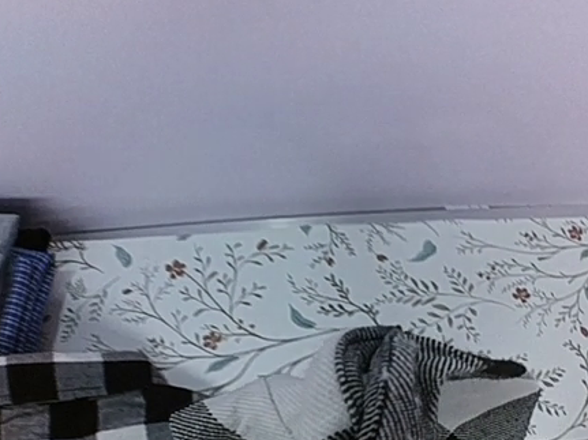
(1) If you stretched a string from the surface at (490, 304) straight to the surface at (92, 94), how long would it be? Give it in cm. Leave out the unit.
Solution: 34.6
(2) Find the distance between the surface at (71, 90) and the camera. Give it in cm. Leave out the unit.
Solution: 29.5
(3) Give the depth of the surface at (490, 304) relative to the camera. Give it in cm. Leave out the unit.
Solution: 35.3
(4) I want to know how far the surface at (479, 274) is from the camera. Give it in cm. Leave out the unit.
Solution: 36.9
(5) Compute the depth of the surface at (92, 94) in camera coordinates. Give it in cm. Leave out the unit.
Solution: 30.0
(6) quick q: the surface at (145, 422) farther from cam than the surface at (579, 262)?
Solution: No
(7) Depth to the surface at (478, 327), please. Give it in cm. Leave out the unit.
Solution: 34.4
